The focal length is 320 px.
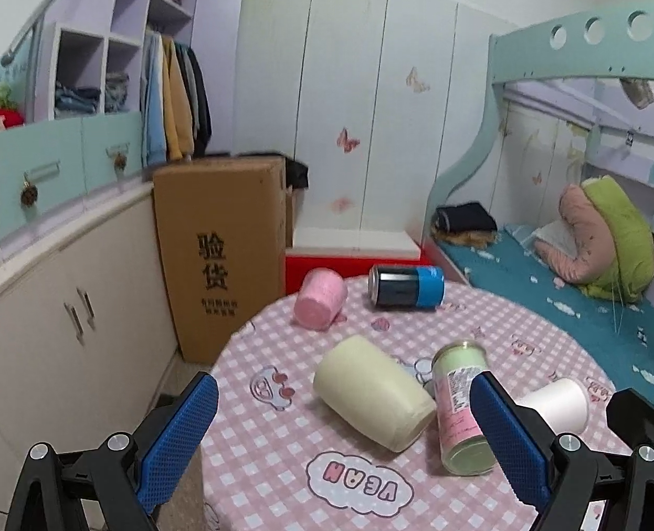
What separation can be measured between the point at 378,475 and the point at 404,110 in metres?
1.735

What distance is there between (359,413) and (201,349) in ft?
3.891

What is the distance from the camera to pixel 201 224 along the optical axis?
41.64 inches

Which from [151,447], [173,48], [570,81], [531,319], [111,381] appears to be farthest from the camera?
[570,81]

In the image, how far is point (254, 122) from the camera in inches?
62.30

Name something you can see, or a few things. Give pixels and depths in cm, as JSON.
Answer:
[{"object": "teal mattress", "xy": [579, 308], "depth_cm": 106.5}, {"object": "cream cup", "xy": [375, 402], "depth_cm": 26.3}, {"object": "pink cup", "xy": [319, 299], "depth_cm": 43.2}, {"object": "cardboard box", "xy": [222, 251], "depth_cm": 110.6}, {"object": "white paper cup", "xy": [556, 403], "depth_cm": 24.1}]

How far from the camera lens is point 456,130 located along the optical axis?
5.334ft

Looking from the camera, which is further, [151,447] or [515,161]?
[515,161]

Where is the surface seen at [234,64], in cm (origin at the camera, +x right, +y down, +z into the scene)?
(-48.4, -103.7, 138.3)

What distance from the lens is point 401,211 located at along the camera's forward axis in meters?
1.830

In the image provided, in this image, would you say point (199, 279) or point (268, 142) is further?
point (268, 142)

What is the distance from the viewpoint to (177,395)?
1.129m

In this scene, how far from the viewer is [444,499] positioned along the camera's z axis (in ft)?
0.711

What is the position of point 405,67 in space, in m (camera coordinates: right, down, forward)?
(0.409, -1.078, 1.475)

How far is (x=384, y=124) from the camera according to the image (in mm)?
1617

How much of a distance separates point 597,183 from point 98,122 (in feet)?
7.209

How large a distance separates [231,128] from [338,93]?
58.9 cm

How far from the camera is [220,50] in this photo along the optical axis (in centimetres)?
132.9
